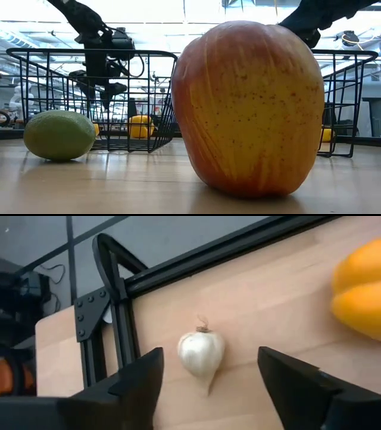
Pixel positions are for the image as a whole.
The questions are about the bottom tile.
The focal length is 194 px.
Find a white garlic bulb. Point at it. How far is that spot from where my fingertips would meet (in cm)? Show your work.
Where the fingertips would meet: at (209, 358), depth ≈ 11.0 cm
White garlic bulb: at (200, 352), depth ≈ 16.8 cm
Forward = object depth - fingertip depth = 16.8 - 11.0 = 5.8 cm
Right of the fingertips ≈ -0.2 cm
Down from the fingertips ≈ 0.5 cm
Distance = √(forward² + right² + down²) = √(5.8² + (-0.2)² + 0.5²) = 5.8 cm
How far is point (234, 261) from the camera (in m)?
0.21
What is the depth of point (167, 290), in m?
0.24
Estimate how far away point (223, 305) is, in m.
0.21
